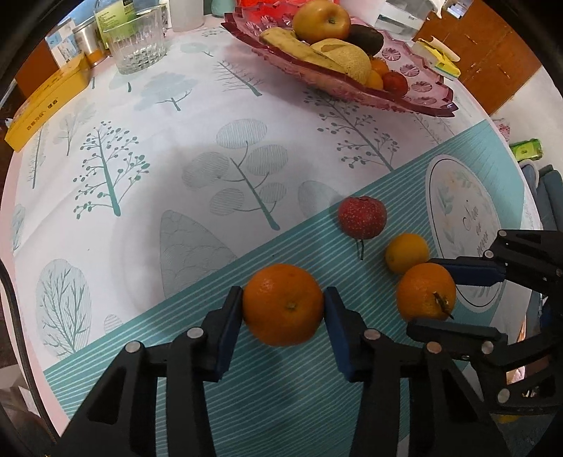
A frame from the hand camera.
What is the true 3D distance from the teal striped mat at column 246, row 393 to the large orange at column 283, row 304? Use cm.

7.6 cm

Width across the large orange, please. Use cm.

4.1 cm

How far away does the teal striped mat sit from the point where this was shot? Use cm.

11.4 cm

